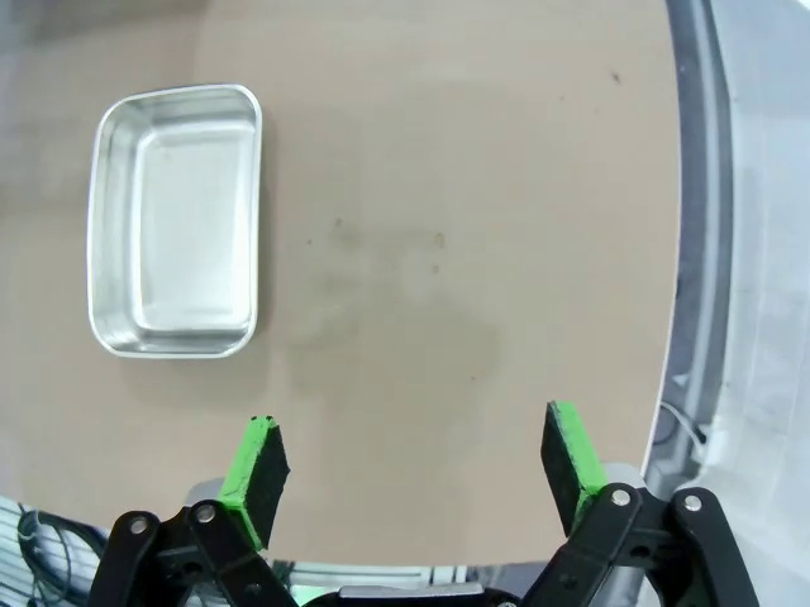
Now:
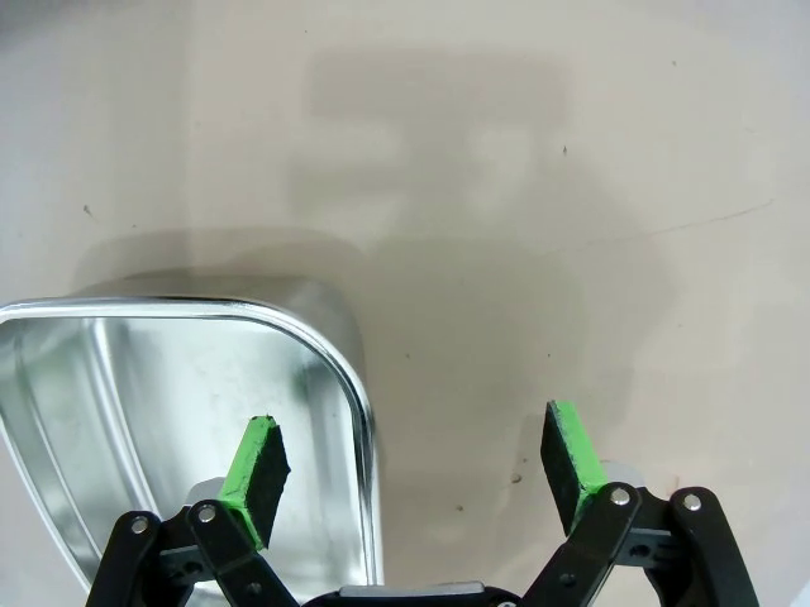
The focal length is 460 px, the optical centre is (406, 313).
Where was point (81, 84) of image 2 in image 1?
[157, 47]
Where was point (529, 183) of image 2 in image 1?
[332, 82]
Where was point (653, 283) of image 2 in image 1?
[392, 119]
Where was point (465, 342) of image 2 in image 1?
[306, 144]
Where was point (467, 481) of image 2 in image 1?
[309, 220]
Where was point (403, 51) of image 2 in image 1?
[288, 39]
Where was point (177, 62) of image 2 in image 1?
[203, 42]
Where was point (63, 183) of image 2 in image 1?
[140, 86]
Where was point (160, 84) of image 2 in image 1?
[194, 49]
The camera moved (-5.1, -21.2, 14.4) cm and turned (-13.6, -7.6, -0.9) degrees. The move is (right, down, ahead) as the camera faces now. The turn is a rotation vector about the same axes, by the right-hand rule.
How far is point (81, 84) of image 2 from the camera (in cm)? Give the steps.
In image 1: (157, 47)
Lens distortion: too large to triangulate
Depth: about 12.0 cm
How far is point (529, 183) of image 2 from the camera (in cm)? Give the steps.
In image 1: (332, 82)
Lens distortion: too large to triangulate
Depth: about 13.2 cm
